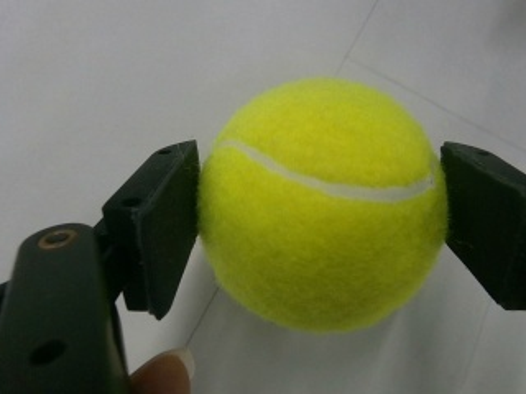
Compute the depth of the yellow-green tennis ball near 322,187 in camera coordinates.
It's roughly 7.1cm from the lens.
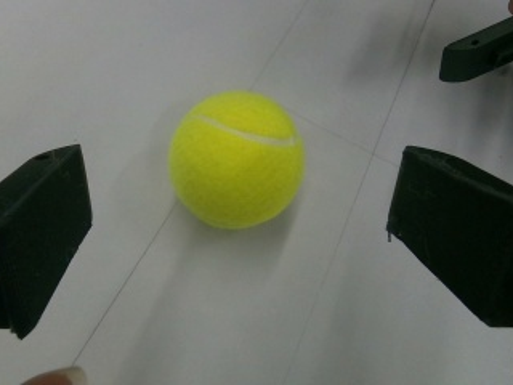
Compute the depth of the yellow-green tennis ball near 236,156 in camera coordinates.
It's roughly 14.4cm from the lens.
